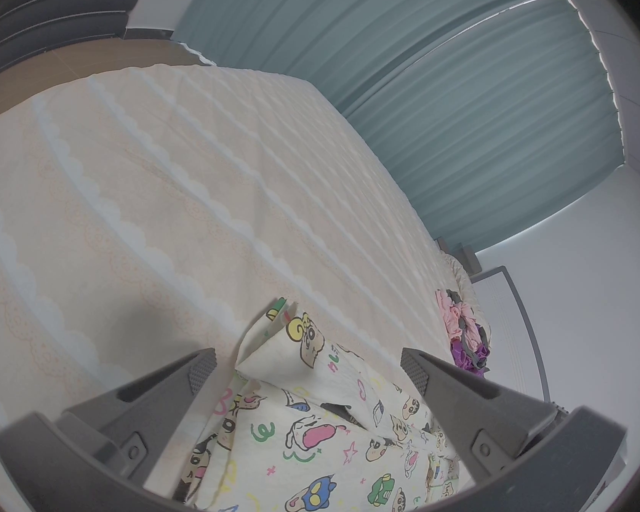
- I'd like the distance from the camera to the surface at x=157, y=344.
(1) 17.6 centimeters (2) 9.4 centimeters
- (2) 9.4 centimeters
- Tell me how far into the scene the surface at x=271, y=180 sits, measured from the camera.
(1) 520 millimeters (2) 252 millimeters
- (2) 252 millimeters
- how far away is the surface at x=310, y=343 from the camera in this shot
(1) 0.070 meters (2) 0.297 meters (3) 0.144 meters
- (3) 0.144 meters
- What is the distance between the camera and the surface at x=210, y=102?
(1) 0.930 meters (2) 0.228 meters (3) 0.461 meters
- (2) 0.228 meters
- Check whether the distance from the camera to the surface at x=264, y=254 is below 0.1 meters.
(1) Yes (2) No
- (2) No
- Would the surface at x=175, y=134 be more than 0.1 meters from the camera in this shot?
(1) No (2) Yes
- (2) Yes
